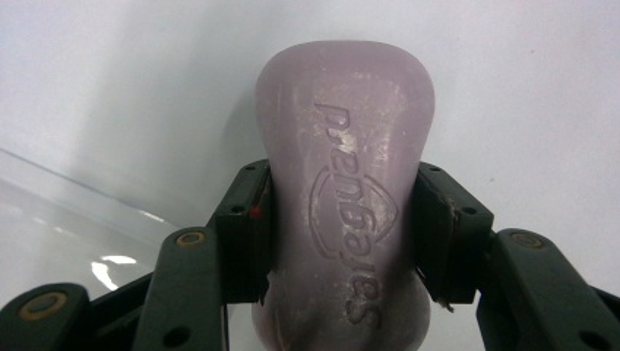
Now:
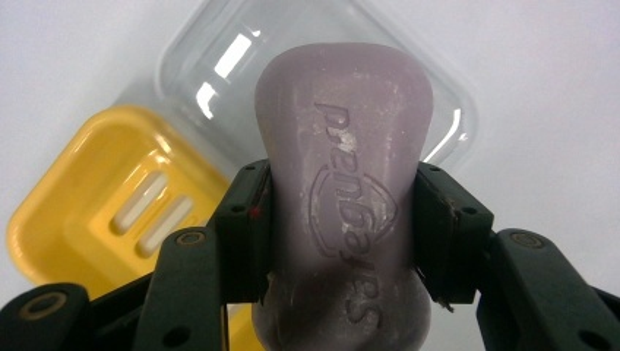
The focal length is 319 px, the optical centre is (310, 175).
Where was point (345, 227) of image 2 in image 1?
moved
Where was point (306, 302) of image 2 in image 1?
moved
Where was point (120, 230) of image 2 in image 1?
out of view
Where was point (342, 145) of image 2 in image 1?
moved
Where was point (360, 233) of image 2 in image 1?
moved
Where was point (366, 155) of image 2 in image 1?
moved
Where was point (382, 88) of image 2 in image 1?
moved
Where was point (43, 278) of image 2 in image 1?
out of view
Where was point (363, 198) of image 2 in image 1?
moved
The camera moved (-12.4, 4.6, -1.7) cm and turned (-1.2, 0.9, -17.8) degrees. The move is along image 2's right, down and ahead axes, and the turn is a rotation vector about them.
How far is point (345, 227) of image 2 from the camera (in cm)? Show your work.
Same point in image 1: it moved, so can't triangulate
Estimated depth ≈ 6.9 cm
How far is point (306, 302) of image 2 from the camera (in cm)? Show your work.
Same point in image 1: it moved, so can't triangulate
Estimated depth ≈ 7.0 cm
